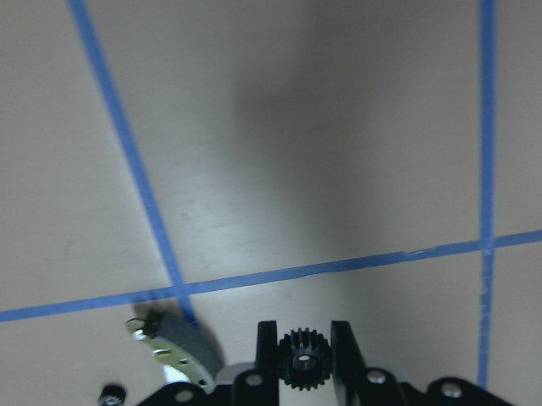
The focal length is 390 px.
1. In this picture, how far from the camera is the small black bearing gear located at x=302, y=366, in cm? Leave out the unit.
15.5
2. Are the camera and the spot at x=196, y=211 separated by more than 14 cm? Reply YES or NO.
YES
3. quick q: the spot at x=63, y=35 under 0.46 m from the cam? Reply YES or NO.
YES
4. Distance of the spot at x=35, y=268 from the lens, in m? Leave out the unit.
0.290
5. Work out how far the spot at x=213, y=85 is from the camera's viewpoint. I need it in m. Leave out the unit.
0.245
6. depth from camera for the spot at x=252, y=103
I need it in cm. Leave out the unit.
25.1
